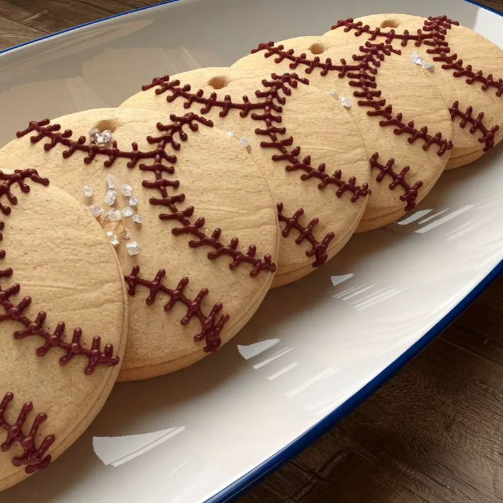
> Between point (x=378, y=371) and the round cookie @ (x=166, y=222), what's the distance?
The actual distance between point (x=378, y=371) and the round cookie @ (x=166, y=222) is close to 57 millimeters.
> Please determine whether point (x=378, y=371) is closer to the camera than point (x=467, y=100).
Yes
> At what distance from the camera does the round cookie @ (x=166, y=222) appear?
Seen from the camera, the round cookie @ (x=166, y=222) lies at a depth of 218 millimeters.
